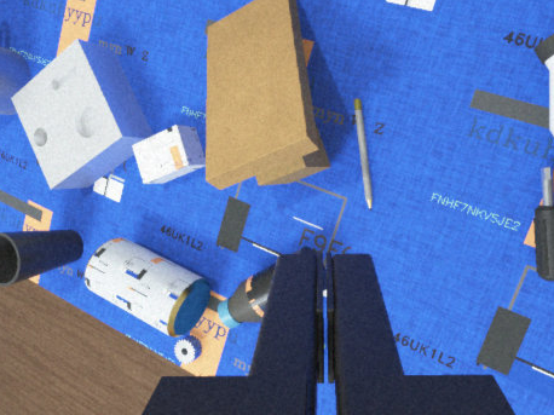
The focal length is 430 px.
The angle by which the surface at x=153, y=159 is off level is 0°.
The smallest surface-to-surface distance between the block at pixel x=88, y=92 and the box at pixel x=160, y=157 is 0.6 cm.
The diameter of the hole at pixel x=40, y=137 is 2.2 cm.
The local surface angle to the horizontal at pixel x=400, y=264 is 0°.
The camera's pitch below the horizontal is 64°.
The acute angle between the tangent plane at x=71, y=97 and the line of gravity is 90°.
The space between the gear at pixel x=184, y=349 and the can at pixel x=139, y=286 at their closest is 1.9 cm.
